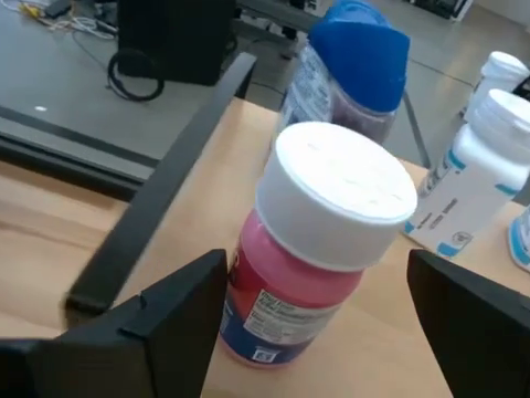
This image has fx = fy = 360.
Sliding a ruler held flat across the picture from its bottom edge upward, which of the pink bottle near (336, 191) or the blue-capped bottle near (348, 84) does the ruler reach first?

the pink bottle

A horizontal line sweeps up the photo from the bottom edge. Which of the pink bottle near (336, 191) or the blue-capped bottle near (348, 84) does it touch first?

the pink bottle

